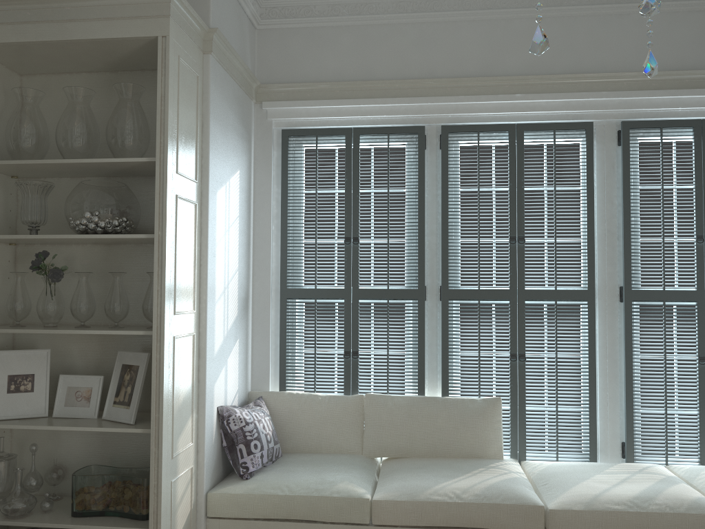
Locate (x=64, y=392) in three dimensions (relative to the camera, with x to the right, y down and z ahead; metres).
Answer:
(-1.32, 0.58, 2.79)

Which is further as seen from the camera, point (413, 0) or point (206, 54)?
point (413, 0)

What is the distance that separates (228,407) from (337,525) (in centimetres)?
80

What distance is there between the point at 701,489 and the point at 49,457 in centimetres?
317

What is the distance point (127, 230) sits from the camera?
2743 millimetres

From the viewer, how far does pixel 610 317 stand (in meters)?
3.50

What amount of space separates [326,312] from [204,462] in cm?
113

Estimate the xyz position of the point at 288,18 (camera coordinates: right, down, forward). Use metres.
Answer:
(-0.39, -1.49, 3.71)

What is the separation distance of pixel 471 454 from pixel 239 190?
194cm

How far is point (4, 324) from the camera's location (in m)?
2.92

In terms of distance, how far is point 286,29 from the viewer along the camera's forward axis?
3.74 m

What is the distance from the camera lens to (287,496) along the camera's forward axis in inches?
112

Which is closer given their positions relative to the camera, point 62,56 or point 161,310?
point 161,310

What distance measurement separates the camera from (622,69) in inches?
138

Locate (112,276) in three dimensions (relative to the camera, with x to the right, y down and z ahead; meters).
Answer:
(-1.09, 0.05, 2.76)

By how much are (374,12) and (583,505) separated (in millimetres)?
2890

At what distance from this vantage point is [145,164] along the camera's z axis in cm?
266

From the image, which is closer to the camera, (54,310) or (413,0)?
(54,310)

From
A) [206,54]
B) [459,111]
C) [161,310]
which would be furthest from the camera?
[459,111]

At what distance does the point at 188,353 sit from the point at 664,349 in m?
2.56

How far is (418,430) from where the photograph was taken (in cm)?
339

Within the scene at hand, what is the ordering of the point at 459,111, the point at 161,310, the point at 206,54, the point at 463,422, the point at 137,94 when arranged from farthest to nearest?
1. the point at 459,111
2. the point at 463,422
3. the point at 206,54
4. the point at 137,94
5. the point at 161,310

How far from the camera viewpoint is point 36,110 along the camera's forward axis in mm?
2828
